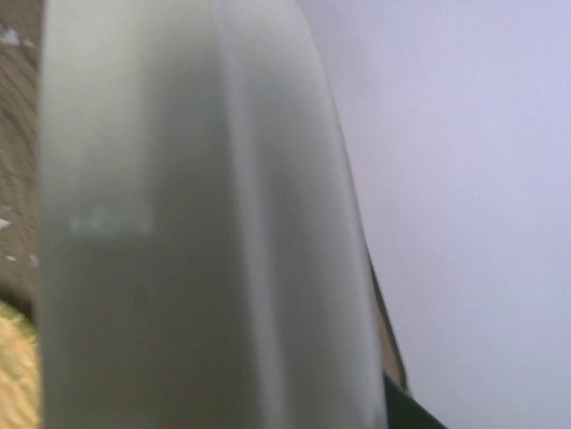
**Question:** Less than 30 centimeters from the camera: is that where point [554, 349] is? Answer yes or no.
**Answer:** no

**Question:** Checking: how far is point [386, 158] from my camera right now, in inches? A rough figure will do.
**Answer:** approx. 21 inches

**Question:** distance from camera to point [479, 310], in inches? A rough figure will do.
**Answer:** approx. 20 inches

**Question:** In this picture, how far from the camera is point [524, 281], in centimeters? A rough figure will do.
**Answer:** approx. 46 centimeters

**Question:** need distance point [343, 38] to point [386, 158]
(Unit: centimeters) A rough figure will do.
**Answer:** approx. 18 centimeters

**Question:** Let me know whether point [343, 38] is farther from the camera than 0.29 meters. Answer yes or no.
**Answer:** yes

